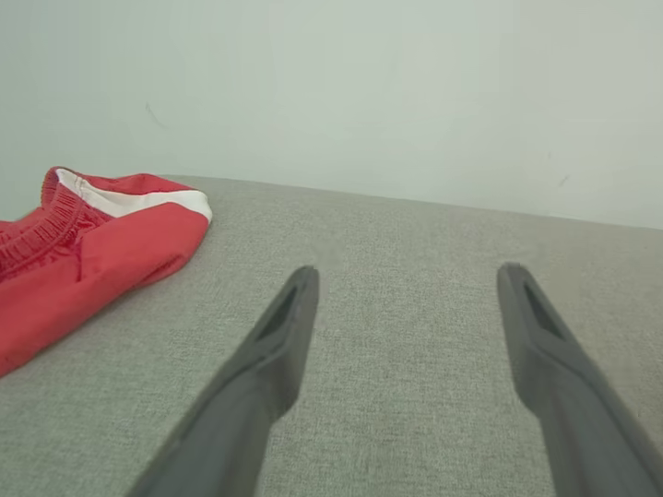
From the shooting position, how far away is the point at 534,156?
0.602 m

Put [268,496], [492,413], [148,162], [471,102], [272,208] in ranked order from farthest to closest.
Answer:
[148,162]
[471,102]
[272,208]
[492,413]
[268,496]

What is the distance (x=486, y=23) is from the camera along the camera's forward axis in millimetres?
543

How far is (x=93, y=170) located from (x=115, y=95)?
11.9 centimetres

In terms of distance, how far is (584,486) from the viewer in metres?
0.057

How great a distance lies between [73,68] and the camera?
64.4 cm

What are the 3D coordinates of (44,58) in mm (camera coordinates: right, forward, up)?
(-375, 645, 251)

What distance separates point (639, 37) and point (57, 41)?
2.484ft

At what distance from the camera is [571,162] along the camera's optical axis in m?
0.597

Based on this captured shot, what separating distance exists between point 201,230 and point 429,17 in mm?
400

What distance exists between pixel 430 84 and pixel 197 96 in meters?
0.313

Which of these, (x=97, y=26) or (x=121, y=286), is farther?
(x=97, y=26)

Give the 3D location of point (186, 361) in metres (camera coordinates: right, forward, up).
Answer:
(-0.078, 0.256, -0.063)

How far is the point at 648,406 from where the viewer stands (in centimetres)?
22.3

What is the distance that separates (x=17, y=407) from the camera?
0.234 metres

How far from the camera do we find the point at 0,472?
20.7 centimetres

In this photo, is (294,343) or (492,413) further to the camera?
(492,413)

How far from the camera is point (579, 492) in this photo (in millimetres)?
58

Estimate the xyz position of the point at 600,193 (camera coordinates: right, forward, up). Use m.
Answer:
(0.401, 0.608, 0.084)

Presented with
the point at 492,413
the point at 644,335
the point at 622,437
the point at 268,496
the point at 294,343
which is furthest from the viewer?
the point at 644,335

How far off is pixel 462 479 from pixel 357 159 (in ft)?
1.655

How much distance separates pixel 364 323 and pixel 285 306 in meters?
0.192
